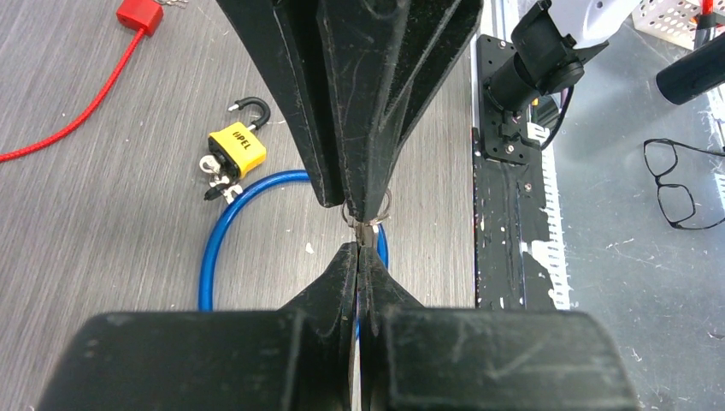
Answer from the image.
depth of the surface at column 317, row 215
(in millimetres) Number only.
387
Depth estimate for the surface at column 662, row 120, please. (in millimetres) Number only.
616
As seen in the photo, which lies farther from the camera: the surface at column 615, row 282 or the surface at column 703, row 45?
surface at column 703, row 45
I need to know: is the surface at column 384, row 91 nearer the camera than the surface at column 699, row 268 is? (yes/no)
Yes.
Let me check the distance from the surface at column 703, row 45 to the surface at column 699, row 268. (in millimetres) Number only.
356
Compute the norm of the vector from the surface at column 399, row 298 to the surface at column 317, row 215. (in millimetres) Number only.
302
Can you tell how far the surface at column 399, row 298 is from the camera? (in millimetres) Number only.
90
